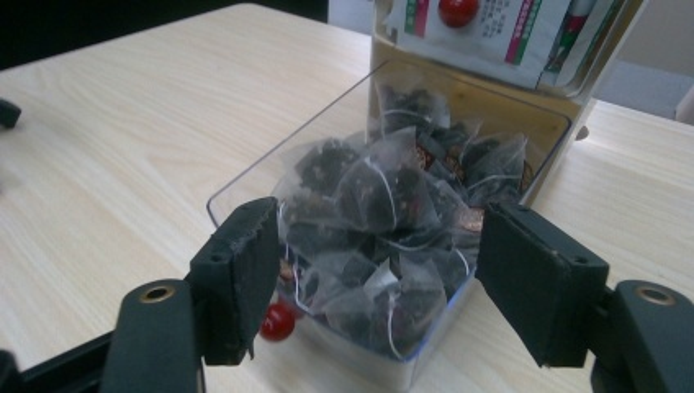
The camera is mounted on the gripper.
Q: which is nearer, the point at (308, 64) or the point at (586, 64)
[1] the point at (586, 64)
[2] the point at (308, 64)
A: [1] the point at (586, 64)
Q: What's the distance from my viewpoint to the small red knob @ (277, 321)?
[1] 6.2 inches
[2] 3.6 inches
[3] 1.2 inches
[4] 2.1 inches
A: [1] 6.2 inches
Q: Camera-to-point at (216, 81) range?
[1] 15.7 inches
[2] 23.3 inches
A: [1] 15.7 inches
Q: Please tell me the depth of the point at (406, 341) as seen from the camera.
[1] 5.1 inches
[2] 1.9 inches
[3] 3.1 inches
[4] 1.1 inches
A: [1] 5.1 inches
